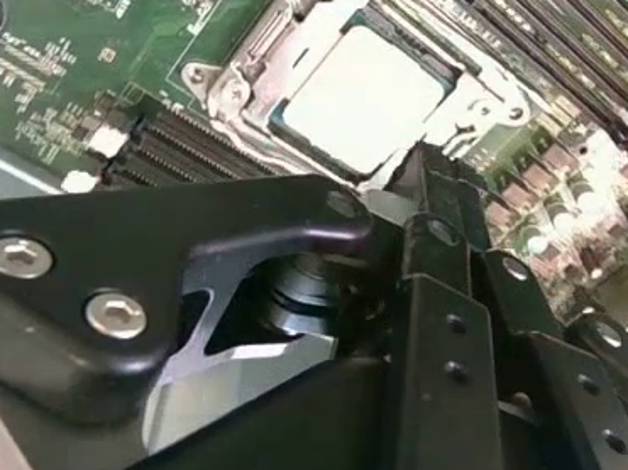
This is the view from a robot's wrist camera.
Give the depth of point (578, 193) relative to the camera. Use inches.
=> 9.6 inches
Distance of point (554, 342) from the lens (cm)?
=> 9.6 centimeters
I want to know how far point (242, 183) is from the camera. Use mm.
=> 103 millimeters
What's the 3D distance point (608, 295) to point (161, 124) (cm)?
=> 18.9 centimeters
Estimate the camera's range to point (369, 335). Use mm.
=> 103 millimeters
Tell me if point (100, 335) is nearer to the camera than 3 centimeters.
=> Nope
